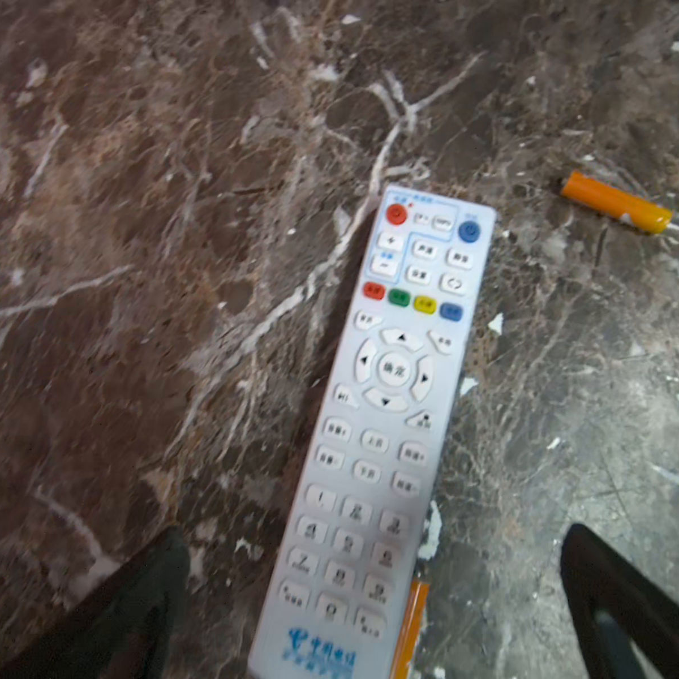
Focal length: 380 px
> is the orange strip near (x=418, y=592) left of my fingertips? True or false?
false
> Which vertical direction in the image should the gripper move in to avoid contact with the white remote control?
up
